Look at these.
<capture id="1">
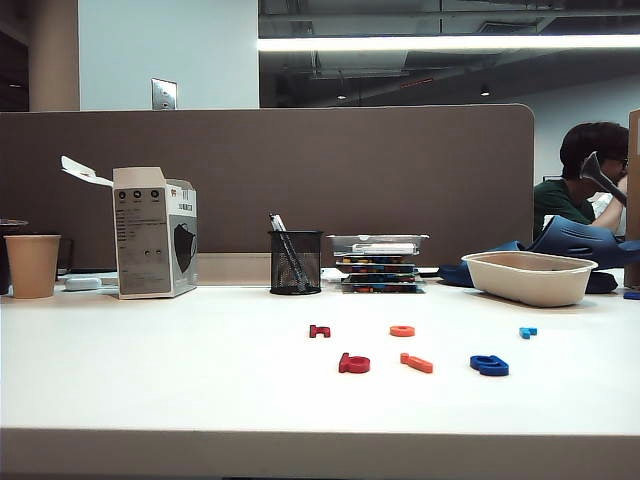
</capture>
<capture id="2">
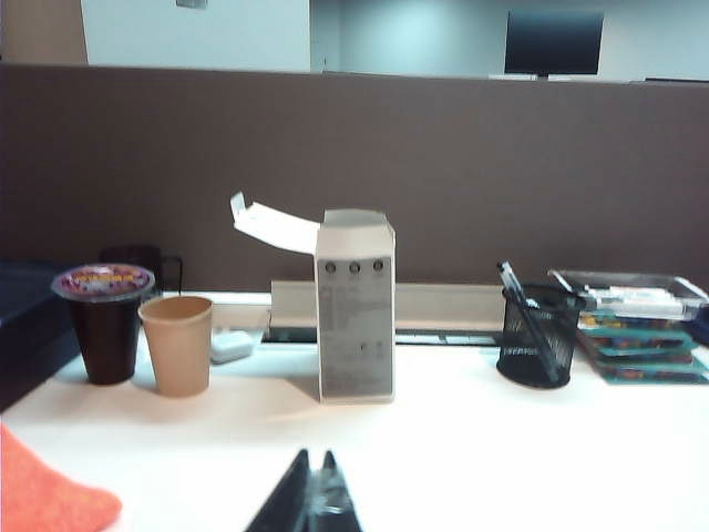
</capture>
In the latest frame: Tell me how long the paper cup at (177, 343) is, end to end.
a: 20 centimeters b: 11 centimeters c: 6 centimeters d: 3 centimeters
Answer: b
